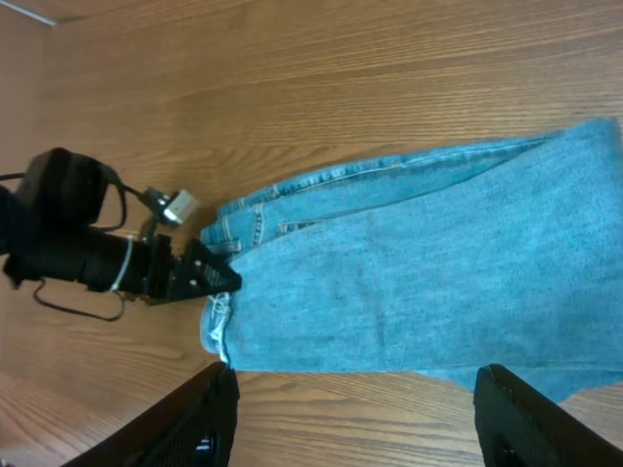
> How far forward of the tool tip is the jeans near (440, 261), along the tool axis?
about 29 cm
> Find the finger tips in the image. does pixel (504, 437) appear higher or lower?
lower
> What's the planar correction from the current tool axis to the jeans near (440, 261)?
right 8 cm, down 13 cm
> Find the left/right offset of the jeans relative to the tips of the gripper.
right 8 cm
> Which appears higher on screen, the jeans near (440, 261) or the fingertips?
the jeans near (440, 261)
